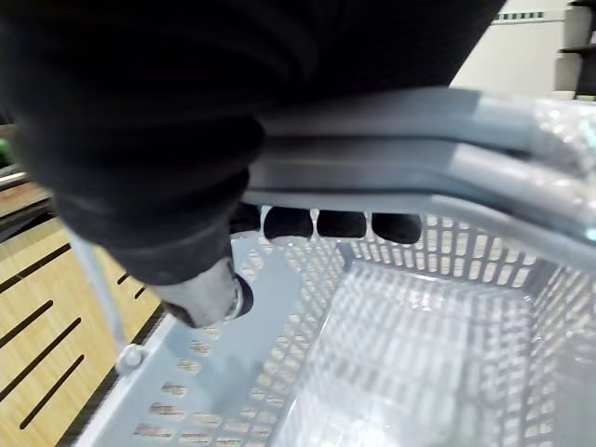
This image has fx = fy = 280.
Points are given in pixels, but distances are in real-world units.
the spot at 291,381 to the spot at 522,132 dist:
0.301 metres
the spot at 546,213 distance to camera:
0.061 metres
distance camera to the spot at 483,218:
0.071 metres
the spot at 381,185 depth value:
0.075 metres
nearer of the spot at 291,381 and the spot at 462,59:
The spot at 462,59
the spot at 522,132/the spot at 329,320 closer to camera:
The spot at 522,132
